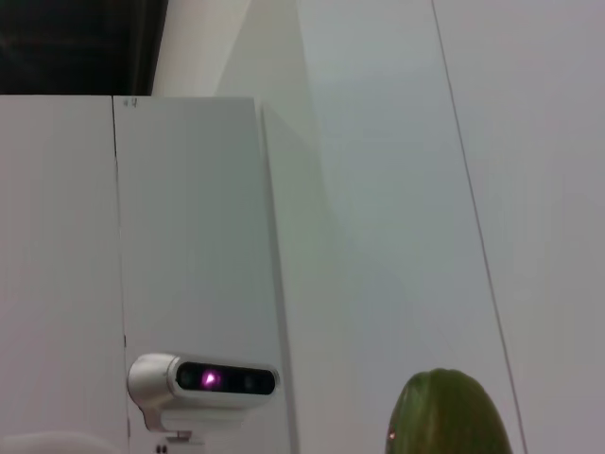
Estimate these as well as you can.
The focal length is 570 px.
**Question:** What's the distance to the point at (549, 122) from the camera position? [feet] Return JSON.
**Answer:** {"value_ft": 1.9}

**Question:** which is deeper the point at (233, 264) or the point at (190, 69)
Return JSON.
**Answer:** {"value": "point at (190, 69)"}

**Question:** please estimate depth for the point at (25, 26)
[feet] Return JSON.
**Answer:** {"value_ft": 11.6}

**Question:** Give the depth of the point at (79, 71) relative to the camera. [feet] Return JSON.
**Answer:** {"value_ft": 12.3}

**Question:** Who is nearer to the camera, the point at (568, 63) or the point at (337, 335)? Return JSON.
**Answer:** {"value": "point at (568, 63)"}

**Question:** Estimate the real-world distance between the point at (568, 63) and the point at (337, 335). [feet] Return JSON.
**Answer:** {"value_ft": 2.3}

